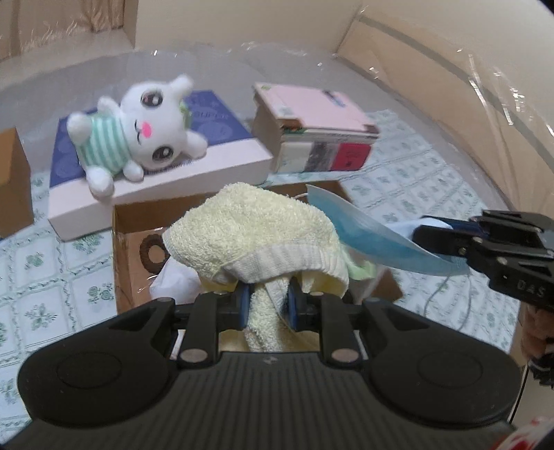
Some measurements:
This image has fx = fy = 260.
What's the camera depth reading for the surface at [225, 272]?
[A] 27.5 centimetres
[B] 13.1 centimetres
B
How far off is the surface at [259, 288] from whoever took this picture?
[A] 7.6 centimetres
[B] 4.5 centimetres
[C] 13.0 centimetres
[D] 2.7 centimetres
C
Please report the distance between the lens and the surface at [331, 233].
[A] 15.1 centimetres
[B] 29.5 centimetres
A
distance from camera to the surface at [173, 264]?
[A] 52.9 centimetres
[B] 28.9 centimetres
B
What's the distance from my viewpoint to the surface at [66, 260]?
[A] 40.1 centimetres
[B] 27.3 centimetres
B
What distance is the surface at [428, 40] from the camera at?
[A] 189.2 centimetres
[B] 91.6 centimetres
B
